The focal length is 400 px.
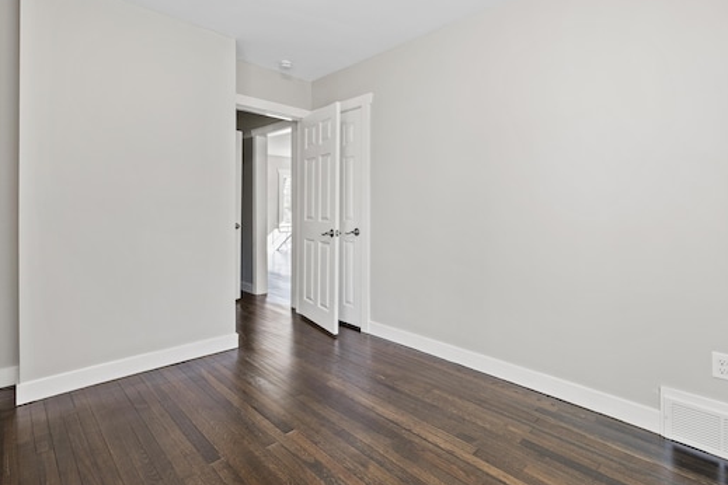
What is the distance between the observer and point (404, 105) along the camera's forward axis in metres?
3.31

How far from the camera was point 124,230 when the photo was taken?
2.75 metres

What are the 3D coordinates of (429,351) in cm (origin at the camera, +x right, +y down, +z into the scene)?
(52, 86, 315)

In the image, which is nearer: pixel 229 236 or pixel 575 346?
pixel 575 346

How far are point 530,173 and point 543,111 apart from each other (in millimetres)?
382

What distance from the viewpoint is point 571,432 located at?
2.04m

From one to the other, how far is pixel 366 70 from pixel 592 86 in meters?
1.98

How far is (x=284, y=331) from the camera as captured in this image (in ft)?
12.3

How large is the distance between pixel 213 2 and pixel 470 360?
120 inches

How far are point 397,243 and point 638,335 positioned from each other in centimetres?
182

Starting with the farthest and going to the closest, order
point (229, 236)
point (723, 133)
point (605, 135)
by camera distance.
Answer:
point (229, 236)
point (605, 135)
point (723, 133)

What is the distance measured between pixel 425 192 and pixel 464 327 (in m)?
1.08

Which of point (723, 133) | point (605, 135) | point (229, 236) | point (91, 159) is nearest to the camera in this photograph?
point (723, 133)

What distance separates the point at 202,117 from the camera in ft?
10.1

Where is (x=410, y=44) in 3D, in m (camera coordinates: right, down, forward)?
(0.38, -1.62, 3.23)

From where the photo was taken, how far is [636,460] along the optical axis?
1.81 m

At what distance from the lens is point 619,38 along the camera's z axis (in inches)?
83.8

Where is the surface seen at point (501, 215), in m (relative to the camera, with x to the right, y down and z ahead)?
(0.93, -0.19, 2.69)

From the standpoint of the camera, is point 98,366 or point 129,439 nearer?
point 129,439

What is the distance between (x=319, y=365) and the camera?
9.58ft

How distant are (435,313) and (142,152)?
95.8 inches

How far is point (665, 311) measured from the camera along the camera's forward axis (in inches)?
79.6

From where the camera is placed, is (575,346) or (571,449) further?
(575,346)
